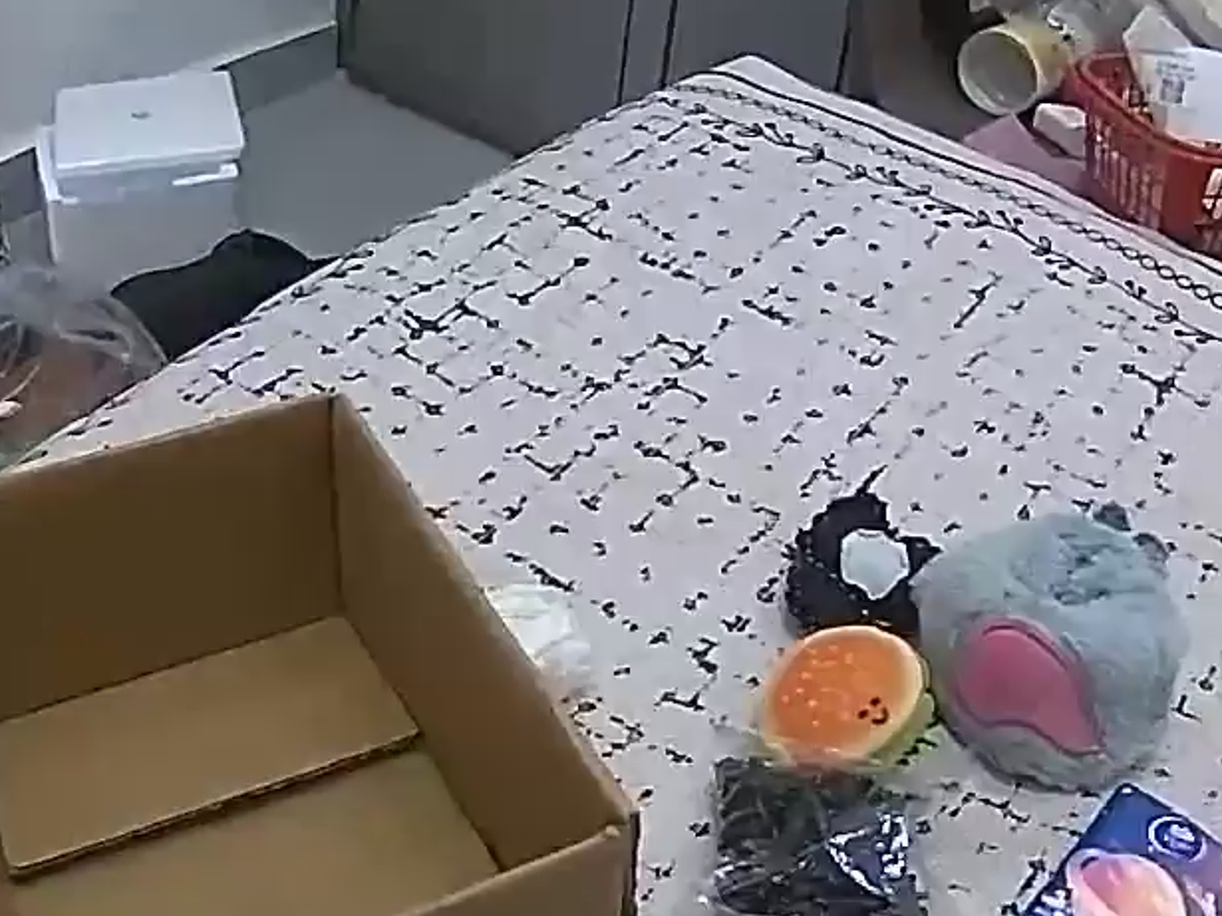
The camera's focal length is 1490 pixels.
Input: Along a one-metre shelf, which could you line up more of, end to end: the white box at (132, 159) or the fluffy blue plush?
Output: The fluffy blue plush
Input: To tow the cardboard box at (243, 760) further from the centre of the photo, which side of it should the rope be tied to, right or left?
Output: Left
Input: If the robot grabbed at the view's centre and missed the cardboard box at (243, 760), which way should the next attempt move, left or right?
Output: Left
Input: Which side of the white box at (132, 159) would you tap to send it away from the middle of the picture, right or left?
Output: Right
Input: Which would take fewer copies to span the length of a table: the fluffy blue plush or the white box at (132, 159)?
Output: The white box
